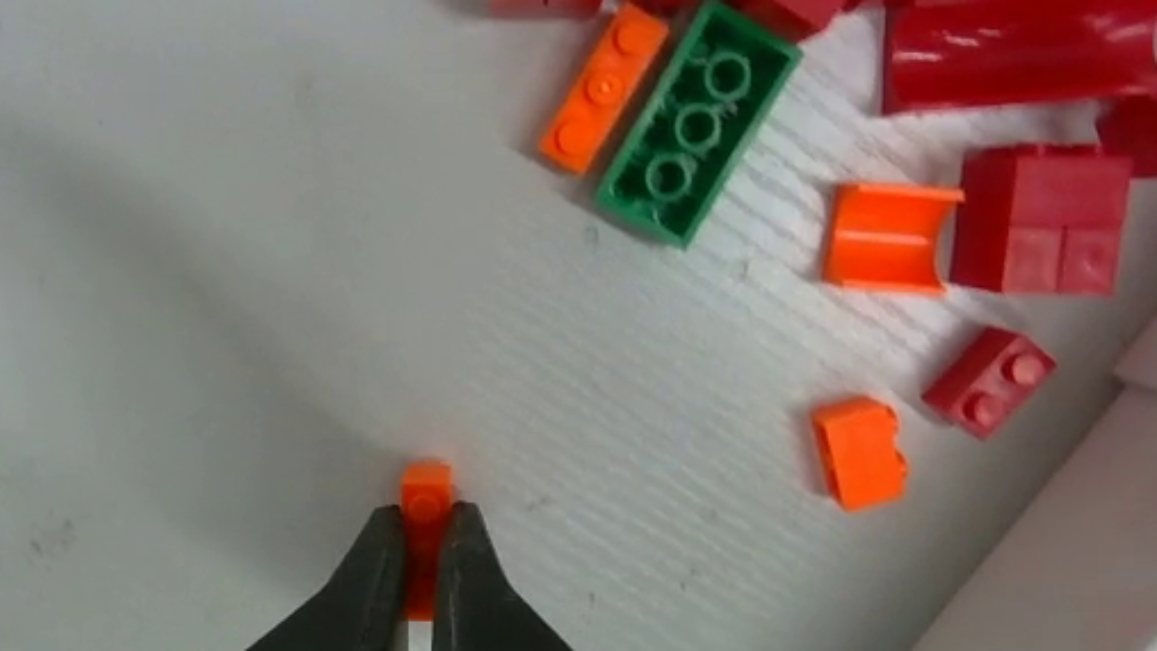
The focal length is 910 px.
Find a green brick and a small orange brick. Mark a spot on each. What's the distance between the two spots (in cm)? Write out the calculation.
Green brick: pixel (729, 69), depth: about 12.8 cm
Small orange brick: pixel (633, 37), depth: about 12.5 cm
Difference in the image plane: about 1.5 cm
Depth difference = 12.8 - 12.5 = 0.3 cm
Distance = sqrt(difference in the image plane^2 + depth difference^2) = sqrt(1.5^2 + 0.3^2) = 1.5 cm
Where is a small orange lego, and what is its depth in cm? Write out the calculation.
Location: (866, 469)
Edges: (849, 401), (875, 502)
Span in pixels = sqrt((875 - 849)^2 + (502 - 401)^2) = 104 px
Actual span: about 1.7 cm
Depth = focal length * actual span / span in pixels = 910 * 1.7 / 104 = 14.9 cm
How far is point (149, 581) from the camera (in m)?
0.159
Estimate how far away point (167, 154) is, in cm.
14.2
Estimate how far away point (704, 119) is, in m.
0.129
